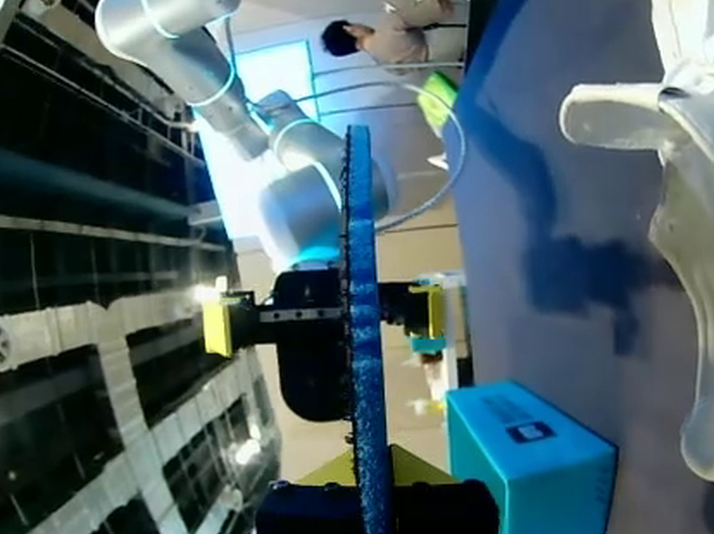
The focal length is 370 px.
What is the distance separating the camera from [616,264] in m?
0.304

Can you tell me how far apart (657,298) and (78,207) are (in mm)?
5144

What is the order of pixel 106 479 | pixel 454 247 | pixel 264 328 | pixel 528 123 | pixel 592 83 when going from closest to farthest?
pixel 264 328
pixel 592 83
pixel 528 123
pixel 454 247
pixel 106 479

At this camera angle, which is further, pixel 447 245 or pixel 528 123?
pixel 447 245

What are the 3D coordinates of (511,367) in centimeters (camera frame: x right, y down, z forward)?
(30.0, 19.2, 64.4)

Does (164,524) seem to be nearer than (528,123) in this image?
No

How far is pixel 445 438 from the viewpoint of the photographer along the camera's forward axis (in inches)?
94.77

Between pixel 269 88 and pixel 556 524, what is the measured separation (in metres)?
1.958

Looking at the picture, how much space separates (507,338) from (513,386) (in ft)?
0.321

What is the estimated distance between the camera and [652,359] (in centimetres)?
24.6

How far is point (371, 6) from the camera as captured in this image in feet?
6.833

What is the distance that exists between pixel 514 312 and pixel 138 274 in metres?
5.197

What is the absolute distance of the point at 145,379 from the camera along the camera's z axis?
4.275 meters

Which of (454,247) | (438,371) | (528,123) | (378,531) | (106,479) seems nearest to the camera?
(378,531)

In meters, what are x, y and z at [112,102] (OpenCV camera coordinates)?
(-3.618, -2.535, 4.115)

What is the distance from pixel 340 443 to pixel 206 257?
457.3 centimetres

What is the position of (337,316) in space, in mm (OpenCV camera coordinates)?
(-13, 32, 240)

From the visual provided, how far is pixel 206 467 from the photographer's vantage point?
15.965ft

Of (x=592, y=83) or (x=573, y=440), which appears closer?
(x=592, y=83)

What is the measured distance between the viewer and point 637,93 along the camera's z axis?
0.250 ft

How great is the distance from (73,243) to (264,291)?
3145mm

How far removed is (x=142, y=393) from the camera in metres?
4.150

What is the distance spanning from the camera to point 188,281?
5.515 m
